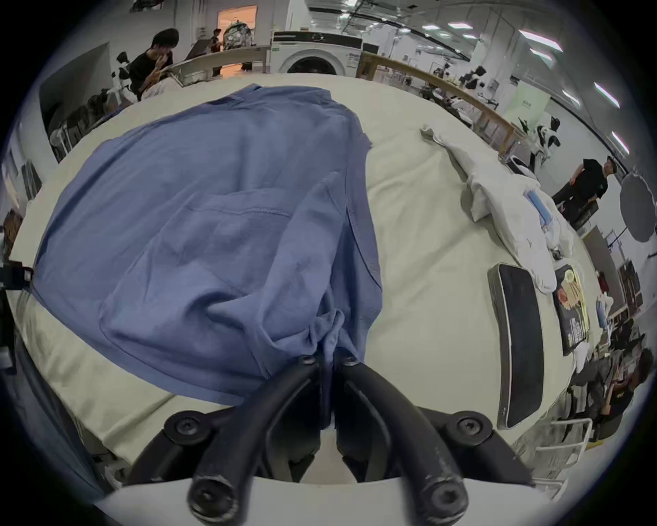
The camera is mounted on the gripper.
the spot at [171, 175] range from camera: 168 millimeters.
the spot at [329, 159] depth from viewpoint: 188 millimeters.
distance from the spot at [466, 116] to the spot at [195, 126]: 4554 millimeters.
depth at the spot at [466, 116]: 2459 millimeters.
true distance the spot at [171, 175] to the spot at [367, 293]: 251 millimeters.
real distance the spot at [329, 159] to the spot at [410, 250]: 126 millimeters.
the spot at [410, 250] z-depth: 153 millimeters.
